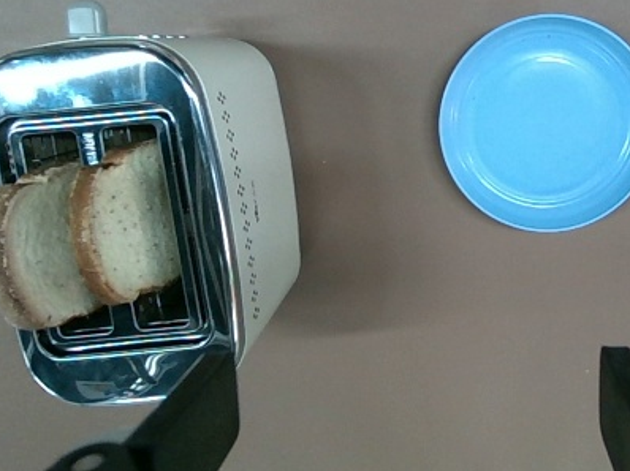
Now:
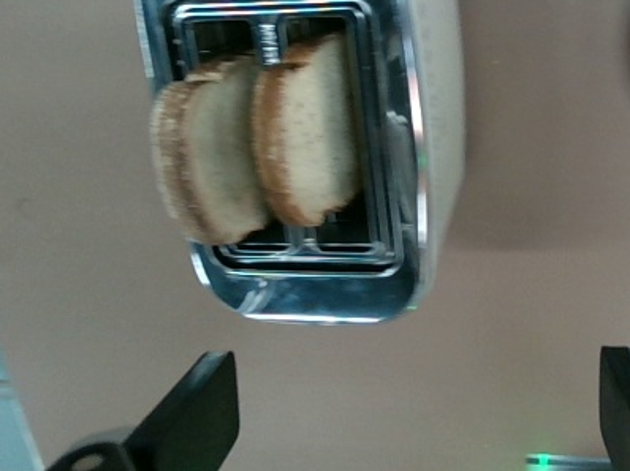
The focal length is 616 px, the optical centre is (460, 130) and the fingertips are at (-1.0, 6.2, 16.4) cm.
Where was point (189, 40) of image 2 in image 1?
[19, 150]
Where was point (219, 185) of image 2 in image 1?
[41, 273]
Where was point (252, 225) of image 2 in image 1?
[76, 310]
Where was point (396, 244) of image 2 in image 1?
[207, 315]
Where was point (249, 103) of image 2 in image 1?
[68, 198]
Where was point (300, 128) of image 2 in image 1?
[113, 217]
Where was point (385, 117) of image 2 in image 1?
[191, 204]
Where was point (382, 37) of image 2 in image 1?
[183, 137]
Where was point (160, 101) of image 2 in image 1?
out of view
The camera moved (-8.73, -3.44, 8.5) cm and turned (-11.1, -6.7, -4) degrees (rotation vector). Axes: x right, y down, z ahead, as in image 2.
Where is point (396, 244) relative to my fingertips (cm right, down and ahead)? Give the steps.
In image 1: (207, 315)
Lens distortion: small
Corrected for the turn = (207, 315) rotated by (11.1, 6.7, 4) degrees = (288, 172)
Parallax in x = 288 - 396 = -108 px
Pixels from centre = 288 - 460 = -172 px
Depth = (focal length * move right - pixels from centre * move ahead) / parallax = (616 * (-8.73) - (-172) * 8.5) / (-108) = (-5377.68 - (-1462)) / (-108) = -3915.68 / (-108) = 36.3 cm
Right of the camera = (x - centre x) * depth / focal length = (396 - 460) * 36.3 / 616 = -3.8 cm
Down from the camera = (y - centre y) * depth / focal length = (244 - 130) * 36.3 / 616 = 6.7 cm
From the fingertips = (right, down, depth) - fingertips = (-3.8, 6.7, 36.3) - (-1.0, 6.2, 16.4) = (-2.8, 0.5, 19.9) cm
Between the fingers? no
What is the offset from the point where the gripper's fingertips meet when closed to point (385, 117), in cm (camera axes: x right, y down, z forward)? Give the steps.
In image 1: (191, 204)
Lens distortion: small
Corrected for the turn = (191, 204) rotated by (11.1, 6.7, 4) degrees = (273, 68)
Parallax in x = 273 - 385 = -112 px
Pixels from centre = 273 - 460 = -187 px
Depth = (focal length * move right - pixels from centre * move ahead) / parallax = (616 * (-8.73) - (-187) * 8.5) / (-112) = (-5377.68 - (-1589.5)) / (-112) = -3788.18 / (-112) = 33.8 cm
Right of the camera = (x - centre x) * depth / focal length = (385 - 460) * 33.8 / 616 = -4.1 cm
Down from the camera = (y - centre y) * depth / focal length = (117 - 130) * 33.8 / 616 = -0.7 cm
From the fingertips = (right, down, depth) - fingertips = (-4.1, -0.7, 33.8) - (-1.0, 6.2, 16.4) = (-3.1, -6.9, 17.4) cm
Between the fingers? no
